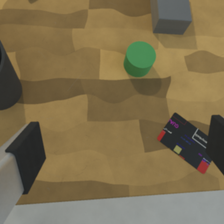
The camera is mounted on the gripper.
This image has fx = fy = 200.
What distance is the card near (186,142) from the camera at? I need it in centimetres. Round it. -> I'd estimate 29 centimetres.
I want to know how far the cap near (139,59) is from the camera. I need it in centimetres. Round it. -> About 29 centimetres from the camera.
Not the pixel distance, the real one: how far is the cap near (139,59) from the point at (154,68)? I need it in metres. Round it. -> It comes to 0.05 metres.
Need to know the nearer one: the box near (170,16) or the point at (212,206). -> The box near (170,16) is nearer the lens.
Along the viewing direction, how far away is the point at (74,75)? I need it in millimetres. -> About 306 millimetres from the camera.
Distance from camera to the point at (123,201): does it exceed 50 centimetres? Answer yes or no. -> Yes.
